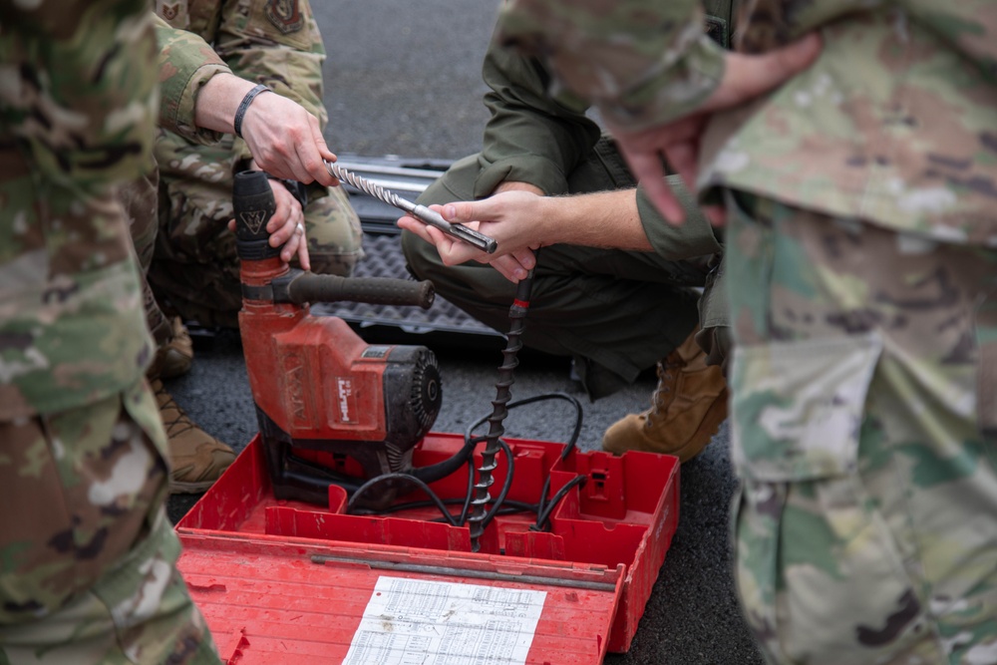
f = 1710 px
### From where this photo was taken, how far away is the tan combat boot at pixel (676, 408), in cm? Format: JSON
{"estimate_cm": 265}

### Camera distance of the long spiral drill bit at pixel (498, 412), in cm? Format: JSON
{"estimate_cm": 238}

### How far away does the black rubber drill grip at pixel (361, 290) sit from the point where this was shot, in cm? Format: JSON
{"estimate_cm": 239}

